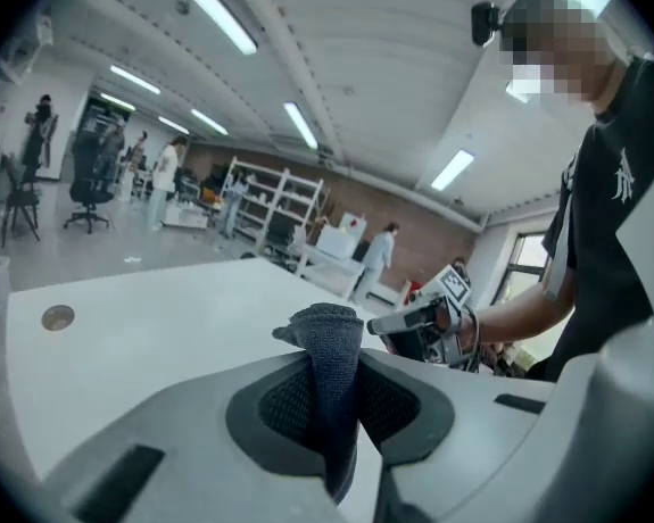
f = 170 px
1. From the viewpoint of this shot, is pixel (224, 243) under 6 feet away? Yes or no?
no
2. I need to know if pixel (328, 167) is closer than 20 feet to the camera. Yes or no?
yes
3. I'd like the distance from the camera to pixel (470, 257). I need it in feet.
12.1 feet
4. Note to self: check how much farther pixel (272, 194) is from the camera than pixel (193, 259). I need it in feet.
7.7 feet
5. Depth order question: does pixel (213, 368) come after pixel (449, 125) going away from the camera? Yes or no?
no
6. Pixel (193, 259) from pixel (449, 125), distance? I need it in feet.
12.6 feet
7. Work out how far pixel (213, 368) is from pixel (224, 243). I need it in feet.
12.1 feet
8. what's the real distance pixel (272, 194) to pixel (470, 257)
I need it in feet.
18.2 feet
